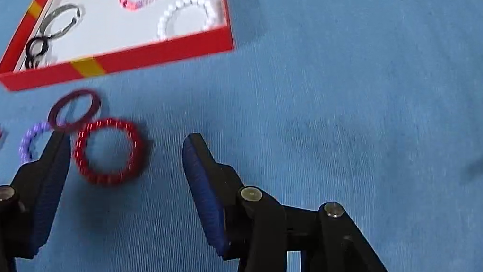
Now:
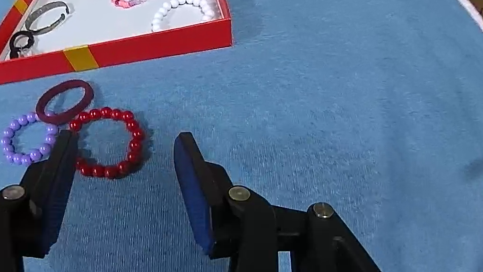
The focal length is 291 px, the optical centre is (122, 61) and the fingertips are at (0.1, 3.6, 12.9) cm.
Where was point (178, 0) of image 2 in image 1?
[183, 0]
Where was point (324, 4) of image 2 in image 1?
[333, 0]
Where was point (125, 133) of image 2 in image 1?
[128, 142]
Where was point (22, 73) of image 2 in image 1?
[37, 80]
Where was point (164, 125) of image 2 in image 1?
[165, 133]
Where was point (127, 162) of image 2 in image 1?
[128, 170]
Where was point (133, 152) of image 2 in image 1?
[133, 161]
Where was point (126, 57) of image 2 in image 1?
[132, 64]
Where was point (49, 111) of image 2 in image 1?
[61, 119]
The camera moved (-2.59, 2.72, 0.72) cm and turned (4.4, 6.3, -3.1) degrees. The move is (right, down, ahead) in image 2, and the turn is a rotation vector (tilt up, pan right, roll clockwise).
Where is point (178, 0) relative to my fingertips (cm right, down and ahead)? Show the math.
Same point in image 1: (183, 0)
Lens distortion: small
Corrected for the turn = (183, 0) rotated by (-4.4, -6.3, 3.1) degrees = (152, 26)
Parallax in x = 152 - 178 = -26 px
Pixels from centre = 152 - 122 = 30 px
Depth = (focal length × move right - pixels from centre × move ahead) / parallax = (291 × (-2.59) - 30 × 0.72) / (-26) = (-753.69 - 21.6) / (-26) = -775.29 / (-26) = 29.8 cm
Right of the camera ≈ 5.9 cm
Down from the camera ≈ -6.5 cm
From the fingertips = (right, down, depth) - fingertips = (5.9, -6.5, 29.8) - (0.1, 3.6, 12.9) = (5.8, -10.1, 16.9) cm
Between the fingers? no
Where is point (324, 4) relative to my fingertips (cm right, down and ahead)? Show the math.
Same point in image 1: (333, 0)
Lens distortion: significant, but it mostly cancels in the depth
Corrected for the turn = (333, 0) rotated by (-4.4, -6.3, 3.1) degrees = (288, 36)
Parallax in x = 288 - 324 = -36 px
Pixels from centre = 288 - 122 = 166 px
Depth = (focal length × move right - pixels from centre × move ahead) / parallax = (291 × (-2.59) - 166 × 0.72) / (-36) = (-753.69 - 119.52) / (-36) = -873.21 / (-36) = 24.3 cm
Right of the camera ≈ 20.8 cm
Down from the camera ≈ -5.9 cm
From the fingertips = (right, down, depth) - fingertips = (20.8, -5.9, 24.3) - (0.1, 3.6, 12.9) = (20.7, -9.5, 11.4) cm
Between the fingers? no
